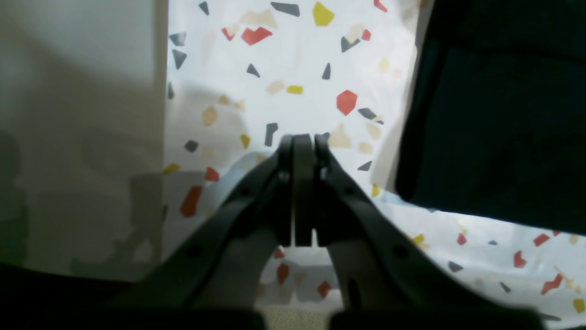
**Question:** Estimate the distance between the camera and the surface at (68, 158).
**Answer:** Estimated at 16.8 cm.

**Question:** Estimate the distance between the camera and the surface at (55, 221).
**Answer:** Approximately 17.5 cm.

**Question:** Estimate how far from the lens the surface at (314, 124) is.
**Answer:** Its depth is about 15.9 cm.

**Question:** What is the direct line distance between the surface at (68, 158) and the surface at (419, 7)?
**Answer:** It comes to 23.2 cm.

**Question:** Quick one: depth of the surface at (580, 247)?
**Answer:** Roughly 16.4 cm.

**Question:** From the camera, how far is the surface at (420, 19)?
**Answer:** About 14.7 cm from the camera.

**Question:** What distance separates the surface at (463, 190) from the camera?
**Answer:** Maybe 16.0 cm.

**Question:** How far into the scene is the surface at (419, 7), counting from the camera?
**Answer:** Maybe 14.6 cm.

